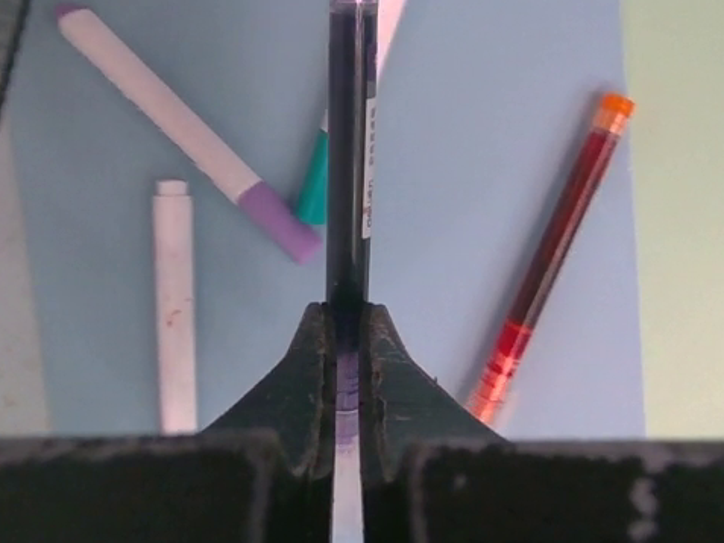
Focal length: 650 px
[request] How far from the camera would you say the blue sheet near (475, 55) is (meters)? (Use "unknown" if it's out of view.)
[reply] 0.204 metres
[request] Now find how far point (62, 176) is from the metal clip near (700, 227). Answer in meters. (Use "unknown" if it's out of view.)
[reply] unknown
